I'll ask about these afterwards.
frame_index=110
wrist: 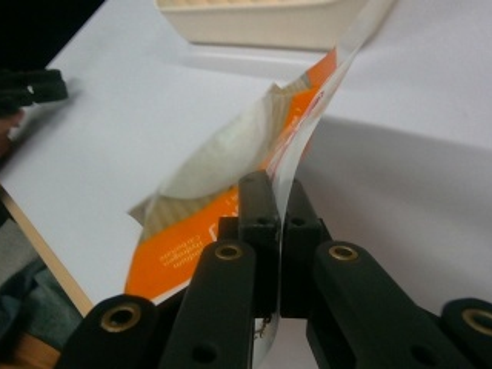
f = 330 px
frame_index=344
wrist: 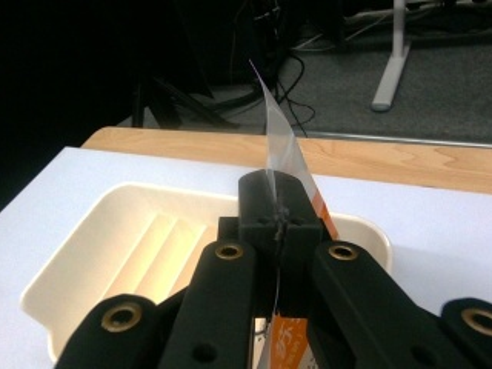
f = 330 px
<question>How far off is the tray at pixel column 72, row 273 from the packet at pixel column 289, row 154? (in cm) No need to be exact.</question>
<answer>23 cm</answer>
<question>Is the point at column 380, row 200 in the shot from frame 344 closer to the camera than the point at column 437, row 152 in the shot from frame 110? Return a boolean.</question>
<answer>False</answer>
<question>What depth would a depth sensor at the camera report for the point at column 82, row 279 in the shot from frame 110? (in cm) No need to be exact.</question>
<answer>26 cm</answer>
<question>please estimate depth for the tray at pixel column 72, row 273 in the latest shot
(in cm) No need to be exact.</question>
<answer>26 cm</answer>
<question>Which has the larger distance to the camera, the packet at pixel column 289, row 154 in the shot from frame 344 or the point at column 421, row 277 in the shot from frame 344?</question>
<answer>The point at column 421, row 277 in the shot from frame 344</answer>
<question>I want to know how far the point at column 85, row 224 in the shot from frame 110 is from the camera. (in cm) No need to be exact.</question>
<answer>29 cm</answer>
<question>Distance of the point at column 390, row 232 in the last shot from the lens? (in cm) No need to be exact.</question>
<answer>29 cm</answer>
